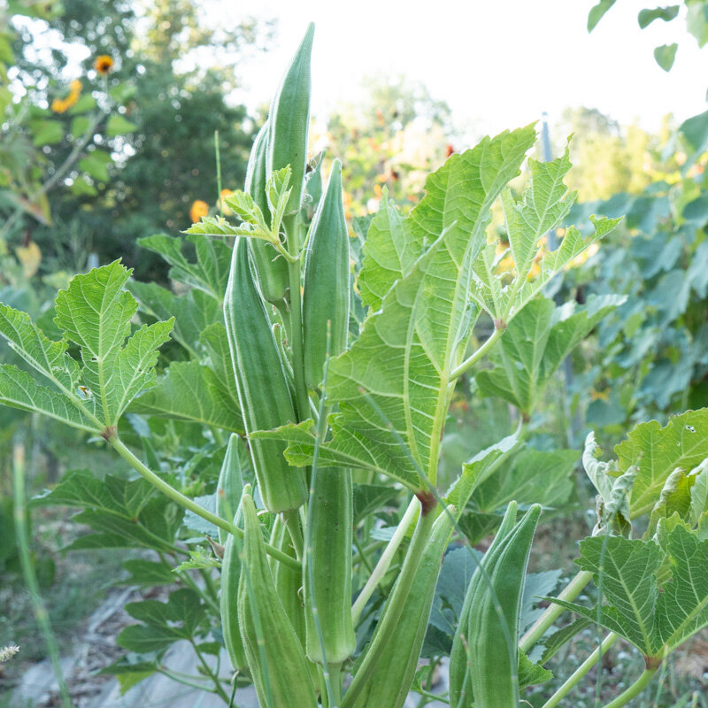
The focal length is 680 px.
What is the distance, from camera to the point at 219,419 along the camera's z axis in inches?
31.8

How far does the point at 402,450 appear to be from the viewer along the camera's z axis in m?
0.49

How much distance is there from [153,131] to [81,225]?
2446 mm

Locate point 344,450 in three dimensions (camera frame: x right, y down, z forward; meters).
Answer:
(-0.01, 0.07, 0.48)

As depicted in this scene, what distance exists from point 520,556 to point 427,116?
24.0m

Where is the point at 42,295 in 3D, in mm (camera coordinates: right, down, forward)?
(-1754, -332, 3809)

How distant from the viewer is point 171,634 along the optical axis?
1061mm

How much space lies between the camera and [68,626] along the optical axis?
202 cm

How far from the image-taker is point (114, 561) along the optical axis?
251 cm

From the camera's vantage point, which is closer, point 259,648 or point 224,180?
point 259,648

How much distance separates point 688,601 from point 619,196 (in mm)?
2427

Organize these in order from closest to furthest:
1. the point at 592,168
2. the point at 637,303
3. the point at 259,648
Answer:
the point at 259,648 → the point at 637,303 → the point at 592,168

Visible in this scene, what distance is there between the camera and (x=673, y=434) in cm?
60

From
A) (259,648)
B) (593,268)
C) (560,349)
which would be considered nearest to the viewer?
(259,648)

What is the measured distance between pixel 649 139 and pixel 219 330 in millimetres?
11833

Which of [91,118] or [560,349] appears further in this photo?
[91,118]

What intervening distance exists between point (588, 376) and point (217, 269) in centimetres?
242

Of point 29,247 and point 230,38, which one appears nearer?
point 29,247

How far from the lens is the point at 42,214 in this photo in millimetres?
2564

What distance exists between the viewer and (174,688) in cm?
156

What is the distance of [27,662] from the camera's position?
1848 millimetres

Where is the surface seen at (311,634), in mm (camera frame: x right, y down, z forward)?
(-35, 231, 556)

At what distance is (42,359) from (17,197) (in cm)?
217
